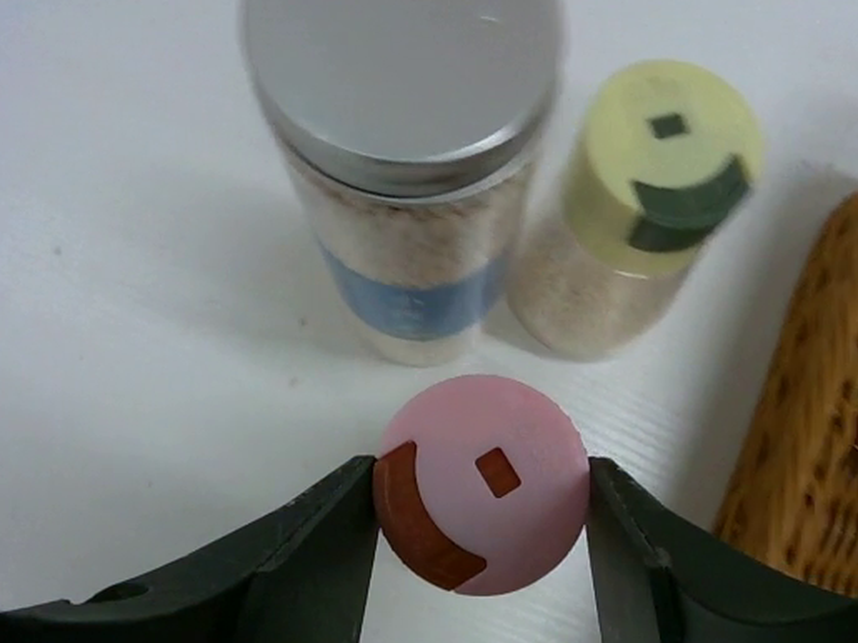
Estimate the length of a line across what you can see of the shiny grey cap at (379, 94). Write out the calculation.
Actual size ≈ 5.2 cm
Edge pixels: (259, 94), (553, 94)
Size in pixels = 553 - 259 = 294 px
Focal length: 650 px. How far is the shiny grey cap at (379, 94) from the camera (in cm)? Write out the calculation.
Depth = focal length × actual size / size in pixels = 650 × 5.2 / 294 = 11.5 cm
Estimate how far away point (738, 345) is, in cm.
26.9
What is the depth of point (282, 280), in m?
0.255
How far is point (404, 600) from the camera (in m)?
0.238
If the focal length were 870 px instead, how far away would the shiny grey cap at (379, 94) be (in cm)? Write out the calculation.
Depth = focal length × actual size / size in pixels = 870 × 5.2 / 294 = 15.4 cm
